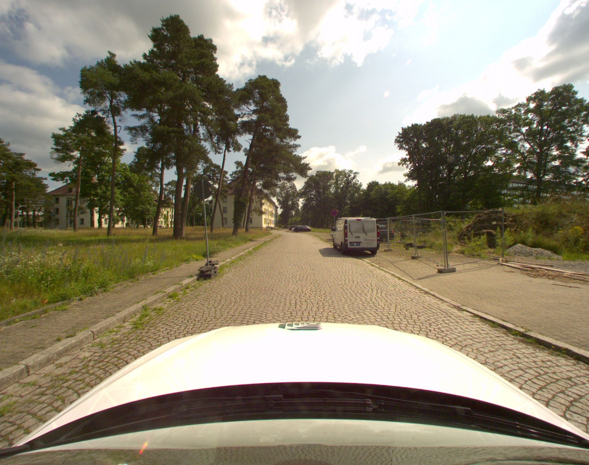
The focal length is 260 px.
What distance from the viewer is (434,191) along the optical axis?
5956 centimetres

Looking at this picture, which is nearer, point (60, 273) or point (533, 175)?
point (60, 273)

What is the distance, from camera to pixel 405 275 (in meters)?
7.83

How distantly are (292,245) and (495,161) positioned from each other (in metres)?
66.2

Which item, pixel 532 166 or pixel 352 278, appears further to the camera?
pixel 532 166

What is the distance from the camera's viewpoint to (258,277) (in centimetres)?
739

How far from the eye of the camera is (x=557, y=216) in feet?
46.0

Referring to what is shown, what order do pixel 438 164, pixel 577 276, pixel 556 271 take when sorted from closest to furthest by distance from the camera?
pixel 577 276 → pixel 556 271 → pixel 438 164

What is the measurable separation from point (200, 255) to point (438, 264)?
9.98 m

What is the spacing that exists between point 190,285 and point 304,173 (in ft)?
75.1

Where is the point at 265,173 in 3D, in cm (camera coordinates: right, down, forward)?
(-282, -558, 2462)

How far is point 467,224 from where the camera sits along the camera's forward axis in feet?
58.9

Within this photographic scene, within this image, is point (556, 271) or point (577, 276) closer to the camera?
point (577, 276)

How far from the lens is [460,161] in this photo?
54.2m

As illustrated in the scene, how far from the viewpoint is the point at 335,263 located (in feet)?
33.0

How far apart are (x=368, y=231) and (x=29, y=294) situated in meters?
12.3

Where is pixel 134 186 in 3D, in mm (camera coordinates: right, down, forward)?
(-35325, -10138, 57354)

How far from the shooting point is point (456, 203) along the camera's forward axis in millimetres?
62138

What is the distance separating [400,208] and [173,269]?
78802 millimetres

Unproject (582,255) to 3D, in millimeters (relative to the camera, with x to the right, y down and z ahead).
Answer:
(12294, 973, 11087)

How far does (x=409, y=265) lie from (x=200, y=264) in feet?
25.6

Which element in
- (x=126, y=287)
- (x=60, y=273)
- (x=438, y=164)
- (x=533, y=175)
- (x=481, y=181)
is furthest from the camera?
(x=438, y=164)

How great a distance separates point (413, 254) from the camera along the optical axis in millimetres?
11808
